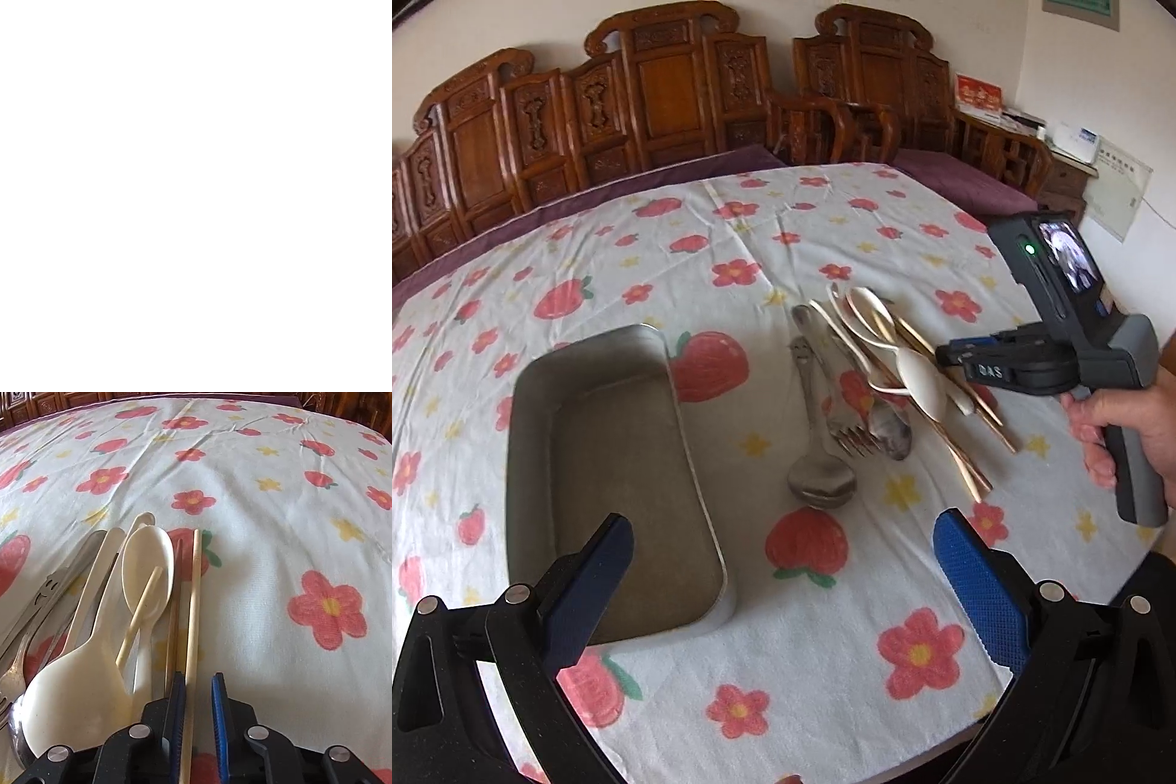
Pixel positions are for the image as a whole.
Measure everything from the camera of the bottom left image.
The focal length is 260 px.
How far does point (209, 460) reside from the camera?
0.851ft

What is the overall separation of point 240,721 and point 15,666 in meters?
0.141

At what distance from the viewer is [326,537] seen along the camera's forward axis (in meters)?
0.188

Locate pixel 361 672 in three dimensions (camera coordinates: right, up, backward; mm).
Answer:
(96, -47, -125)

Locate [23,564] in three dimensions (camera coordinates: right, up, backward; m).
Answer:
(-0.145, 0.023, -0.187)

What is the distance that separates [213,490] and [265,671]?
16.2cm

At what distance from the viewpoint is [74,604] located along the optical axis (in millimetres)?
160

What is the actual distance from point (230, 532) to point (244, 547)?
0.018m

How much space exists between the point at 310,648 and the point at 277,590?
0.138ft

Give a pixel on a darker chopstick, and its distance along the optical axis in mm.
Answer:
(172, 636), 143 mm

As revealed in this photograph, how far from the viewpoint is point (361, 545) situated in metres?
0.183

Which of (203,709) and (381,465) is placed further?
(381,465)

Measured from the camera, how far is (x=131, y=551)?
0.160 m

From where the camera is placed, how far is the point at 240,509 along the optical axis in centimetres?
20.6

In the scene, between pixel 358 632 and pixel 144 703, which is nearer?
pixel 144 703

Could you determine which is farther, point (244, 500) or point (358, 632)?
point (244, 500)

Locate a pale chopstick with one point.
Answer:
(193, 628)

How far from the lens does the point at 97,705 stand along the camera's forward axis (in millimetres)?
99

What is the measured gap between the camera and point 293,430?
328mm
